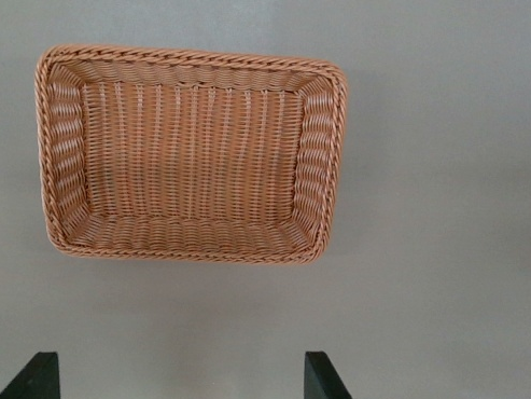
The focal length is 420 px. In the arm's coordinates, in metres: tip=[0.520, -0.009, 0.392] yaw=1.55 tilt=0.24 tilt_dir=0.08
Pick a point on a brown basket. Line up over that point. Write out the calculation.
Brown basket: pixel (180, 154)
Spot straight below the gripper: (192, 153)
Gap right in the picture ≈ -0.016 m
Gap up in the picture ≈ 0.000 m
Picture right, in the arm's axes = (cos(yaw), sin(yaw)) = (cos(1.55), sin(1.55)) = (0.021, 1.000)
Picture up, in the arm's axes = (-sin(yaw), cos(yaw)) = (-1.000, 0.021)
Move = gap right × picture right + gap up × picture up = -0.016 × (0.021, 1.000) + 0.000 × (-1.000, 0.021) = (0.000, -0.016) m
Goal = tip + move = (0.520, -0.009) + (0.000, -0.016) = (0.520, -0.025) m
Length of the move = √(0.000² + (-0.016)²) = 0.016 m
Lined up before moving (within 0.02 m)? 0.016 < 0.02, so yes
